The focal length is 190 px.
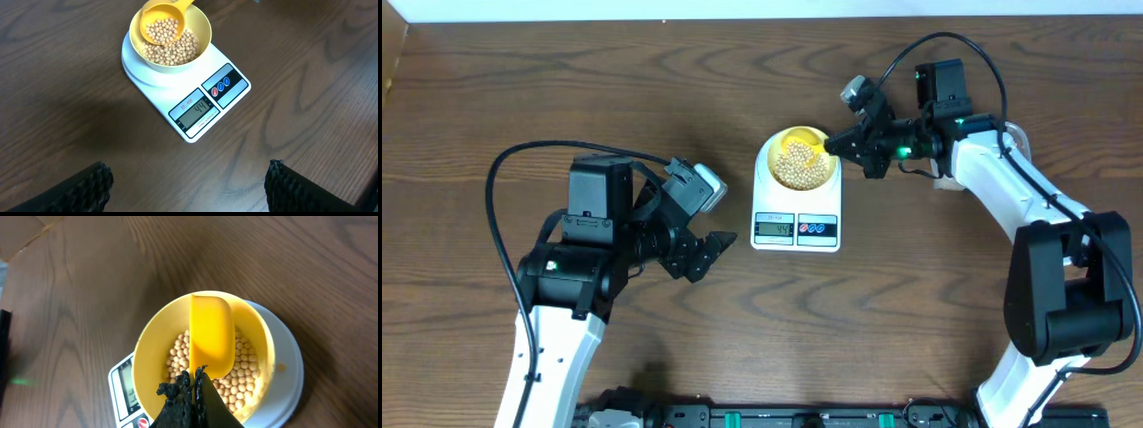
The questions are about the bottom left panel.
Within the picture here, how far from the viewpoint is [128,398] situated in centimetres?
23.4

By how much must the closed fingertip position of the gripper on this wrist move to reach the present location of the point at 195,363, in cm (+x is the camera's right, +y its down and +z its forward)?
(0.6, -0.8, 2.8)

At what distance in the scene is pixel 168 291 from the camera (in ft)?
1.04

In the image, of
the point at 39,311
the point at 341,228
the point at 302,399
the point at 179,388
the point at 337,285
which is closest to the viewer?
the point at 179,388

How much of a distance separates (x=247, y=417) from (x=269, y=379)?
2.8 centimetres

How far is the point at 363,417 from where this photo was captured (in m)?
0.16

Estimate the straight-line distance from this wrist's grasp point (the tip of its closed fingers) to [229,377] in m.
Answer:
0.09

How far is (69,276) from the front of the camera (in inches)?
18.63

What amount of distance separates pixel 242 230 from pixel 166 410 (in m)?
0.32

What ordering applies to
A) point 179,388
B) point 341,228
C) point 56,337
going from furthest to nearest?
1. point 56,337
2. point 341,228
3. point 179,388

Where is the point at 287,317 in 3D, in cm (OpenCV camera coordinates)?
(11.7, -0.4, 22.2)

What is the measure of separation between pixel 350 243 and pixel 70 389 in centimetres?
44.2

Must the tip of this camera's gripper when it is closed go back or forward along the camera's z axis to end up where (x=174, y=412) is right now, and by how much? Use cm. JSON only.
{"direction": "back", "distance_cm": 3.0}

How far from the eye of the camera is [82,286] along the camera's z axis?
0.43m

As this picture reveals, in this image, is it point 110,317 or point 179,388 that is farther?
point 110,317

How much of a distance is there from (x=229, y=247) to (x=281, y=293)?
11.9 cm

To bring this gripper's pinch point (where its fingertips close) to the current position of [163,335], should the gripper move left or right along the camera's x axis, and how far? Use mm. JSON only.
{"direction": "left", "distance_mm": 24}

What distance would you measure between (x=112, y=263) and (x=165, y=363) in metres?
0.32

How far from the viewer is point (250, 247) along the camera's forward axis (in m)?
0.29

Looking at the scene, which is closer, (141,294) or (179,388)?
(179,388)

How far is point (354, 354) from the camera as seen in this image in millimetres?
181

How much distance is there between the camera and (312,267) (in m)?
0.24

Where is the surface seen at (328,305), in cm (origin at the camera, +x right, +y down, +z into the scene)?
(15.8, -1.8, 21.1)

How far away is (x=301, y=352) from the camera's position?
19.9 centimetres

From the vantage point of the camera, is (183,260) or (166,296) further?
(183,260)

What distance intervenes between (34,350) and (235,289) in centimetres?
41.2

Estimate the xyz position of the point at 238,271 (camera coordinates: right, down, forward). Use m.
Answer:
(0.075, -0.071, 0.280)
